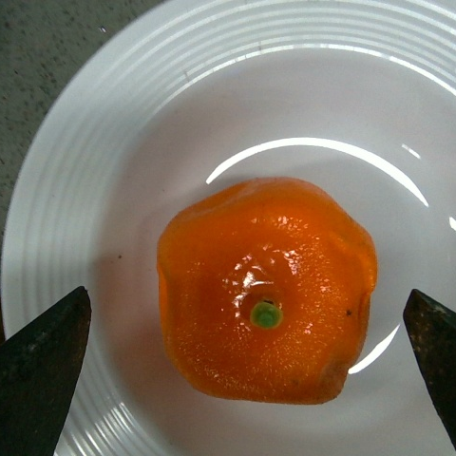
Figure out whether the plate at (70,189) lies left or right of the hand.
Left
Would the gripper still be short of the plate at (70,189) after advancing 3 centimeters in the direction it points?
Yes
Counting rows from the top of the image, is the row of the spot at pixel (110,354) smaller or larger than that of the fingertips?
Larger
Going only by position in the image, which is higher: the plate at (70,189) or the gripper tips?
The plate at (70,189)
